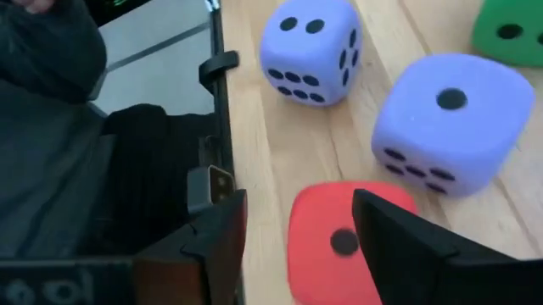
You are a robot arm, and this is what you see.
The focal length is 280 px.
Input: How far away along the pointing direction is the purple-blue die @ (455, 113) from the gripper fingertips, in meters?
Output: 0.074 meters
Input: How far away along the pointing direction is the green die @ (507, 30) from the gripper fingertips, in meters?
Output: 0.146 meters
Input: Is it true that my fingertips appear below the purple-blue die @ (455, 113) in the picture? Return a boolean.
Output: True
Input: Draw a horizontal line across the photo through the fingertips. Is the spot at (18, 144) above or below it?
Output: Above
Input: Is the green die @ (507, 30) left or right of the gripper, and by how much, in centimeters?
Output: Right: 17.9 centimeters
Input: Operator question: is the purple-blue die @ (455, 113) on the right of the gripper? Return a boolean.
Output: True
